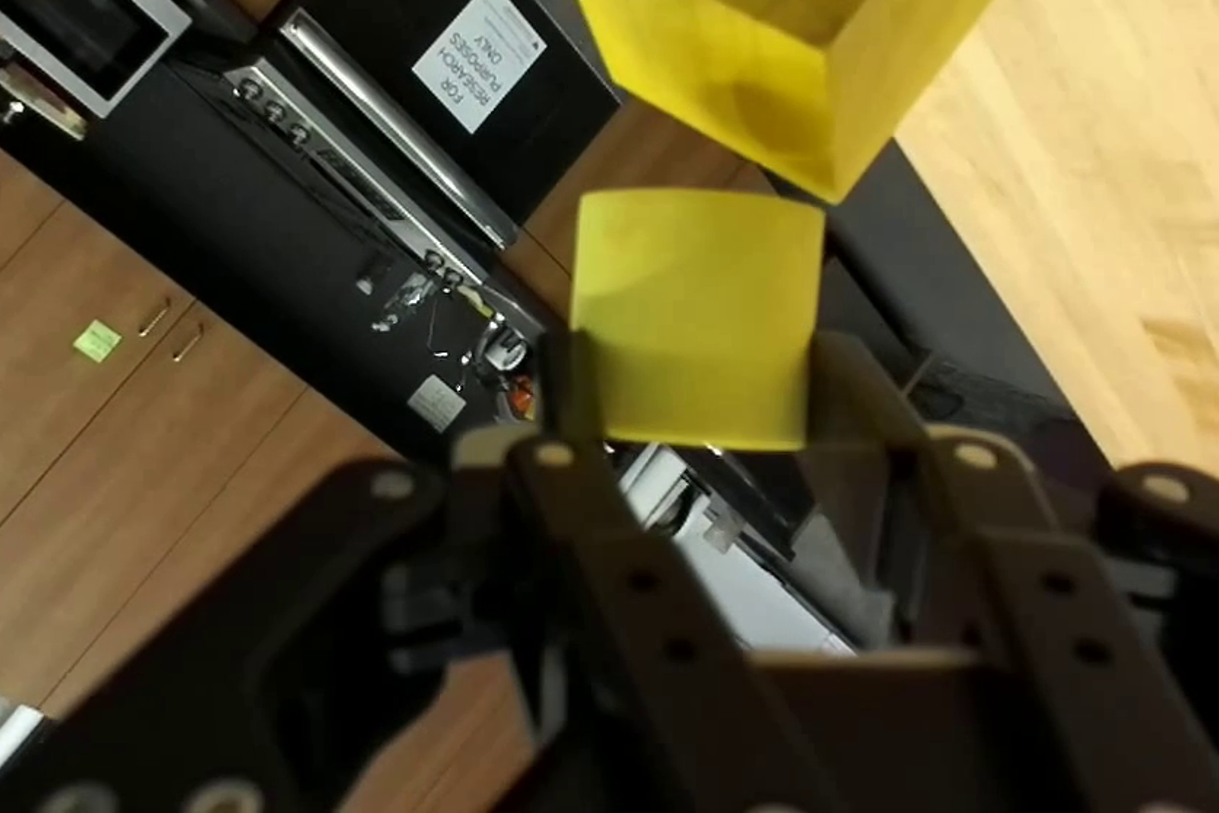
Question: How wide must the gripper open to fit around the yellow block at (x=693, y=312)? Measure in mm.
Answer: roughly 37 millimeters

